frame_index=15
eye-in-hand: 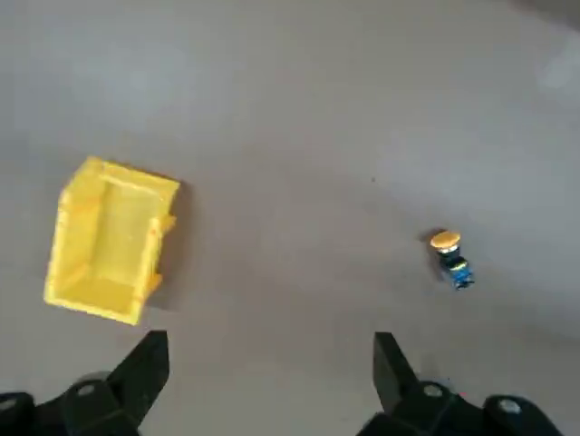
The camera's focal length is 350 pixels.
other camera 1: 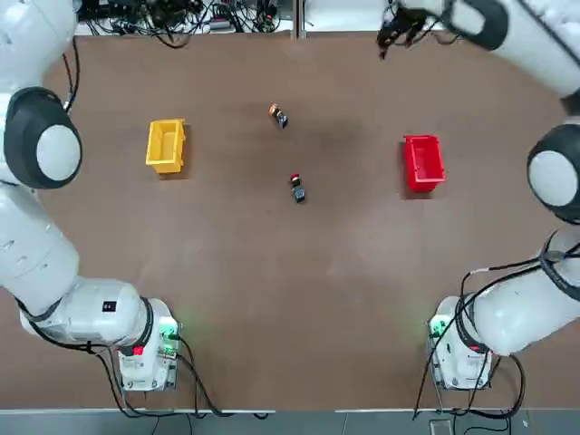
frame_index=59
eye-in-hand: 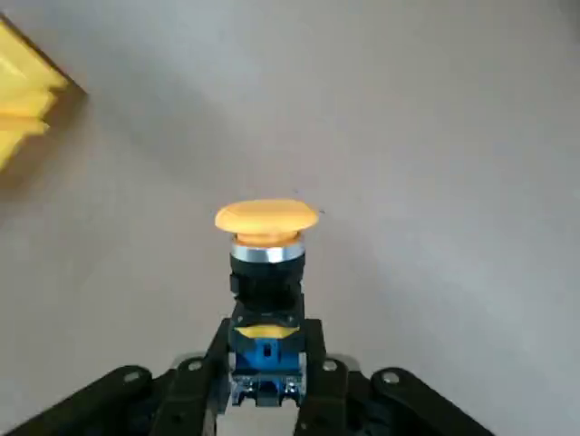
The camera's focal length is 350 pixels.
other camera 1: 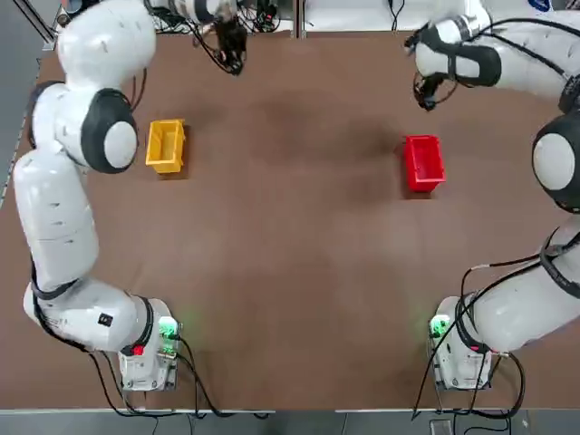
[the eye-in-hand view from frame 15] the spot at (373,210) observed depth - 48.7 cm
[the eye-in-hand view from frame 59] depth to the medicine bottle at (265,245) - 12.6 cm
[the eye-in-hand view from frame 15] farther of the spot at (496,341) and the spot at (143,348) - the spot at (496,341)
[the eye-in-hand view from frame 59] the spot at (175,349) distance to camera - 38.2 cm
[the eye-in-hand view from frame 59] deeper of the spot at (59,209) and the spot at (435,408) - the spot at (59,209)
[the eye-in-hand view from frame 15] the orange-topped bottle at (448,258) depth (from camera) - 48.3 cm
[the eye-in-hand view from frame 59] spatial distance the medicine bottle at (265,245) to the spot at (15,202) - 35.1 cm
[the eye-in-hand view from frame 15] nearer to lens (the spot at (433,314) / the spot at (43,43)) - the spot at (43,43)
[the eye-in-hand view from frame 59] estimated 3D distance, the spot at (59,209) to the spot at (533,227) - 47.1 cm
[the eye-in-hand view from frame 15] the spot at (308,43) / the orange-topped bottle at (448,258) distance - 33.7 cm
